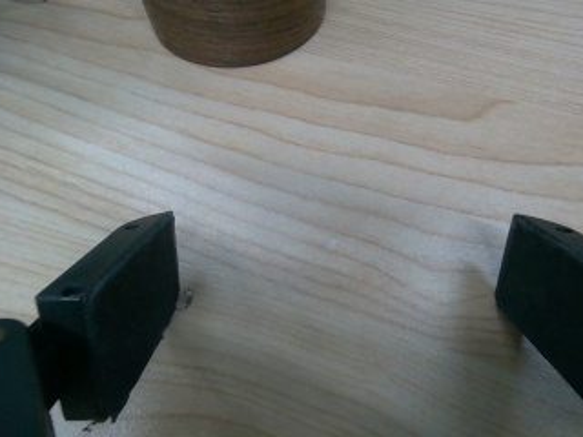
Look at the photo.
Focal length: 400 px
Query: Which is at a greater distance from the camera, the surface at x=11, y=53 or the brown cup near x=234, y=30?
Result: the surface at x=11, y=53
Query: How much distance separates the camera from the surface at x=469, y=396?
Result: 9.0 cm
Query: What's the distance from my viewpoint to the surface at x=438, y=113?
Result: 12.8 cm
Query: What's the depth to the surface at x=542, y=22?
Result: 14.7 cm
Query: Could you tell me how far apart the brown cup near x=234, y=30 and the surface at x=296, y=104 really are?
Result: 3.0 cm
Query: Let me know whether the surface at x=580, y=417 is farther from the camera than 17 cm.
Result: no
